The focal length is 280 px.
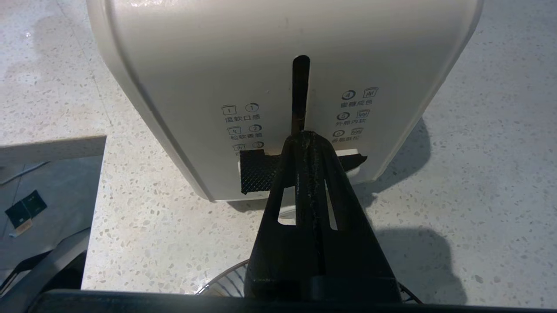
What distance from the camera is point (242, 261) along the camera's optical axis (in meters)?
0.208

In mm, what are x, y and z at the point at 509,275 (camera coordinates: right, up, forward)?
(168, -86, 202)

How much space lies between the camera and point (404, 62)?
102 millimetres

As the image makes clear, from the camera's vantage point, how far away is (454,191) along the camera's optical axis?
22.6 centimetres

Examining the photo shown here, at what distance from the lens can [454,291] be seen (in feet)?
0.653

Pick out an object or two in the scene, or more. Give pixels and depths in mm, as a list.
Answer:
- black lever (256, 171): 141 mm

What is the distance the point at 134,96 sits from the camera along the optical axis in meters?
0.101

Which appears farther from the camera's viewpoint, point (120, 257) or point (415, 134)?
point (415, 134)

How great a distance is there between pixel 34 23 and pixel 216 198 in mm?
321

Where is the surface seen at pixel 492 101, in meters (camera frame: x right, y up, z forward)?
(0.198, 0.053, 0.257)

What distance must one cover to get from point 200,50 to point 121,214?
19.4 centimetres

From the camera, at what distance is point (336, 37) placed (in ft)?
0.296

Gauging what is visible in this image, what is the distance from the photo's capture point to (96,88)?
0.278 m

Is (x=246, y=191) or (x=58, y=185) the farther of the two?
(x=58, y=185)

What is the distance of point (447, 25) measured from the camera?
8.9cm

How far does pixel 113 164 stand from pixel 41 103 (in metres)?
0.109

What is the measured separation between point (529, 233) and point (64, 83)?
437 millimetres

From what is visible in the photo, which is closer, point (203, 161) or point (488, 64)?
point (203, 161)
